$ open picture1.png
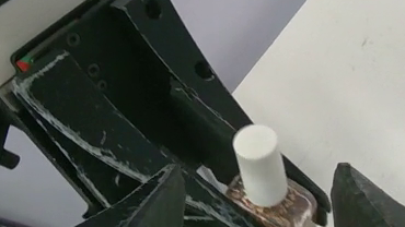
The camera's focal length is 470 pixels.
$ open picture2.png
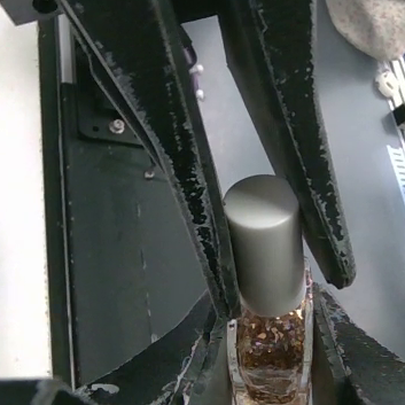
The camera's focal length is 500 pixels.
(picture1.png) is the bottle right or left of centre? Right
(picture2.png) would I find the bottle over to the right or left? Right
